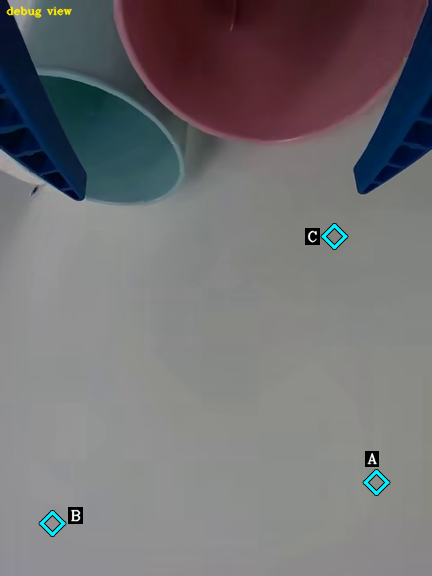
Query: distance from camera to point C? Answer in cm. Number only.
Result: 23.3
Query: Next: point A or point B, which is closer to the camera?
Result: point A
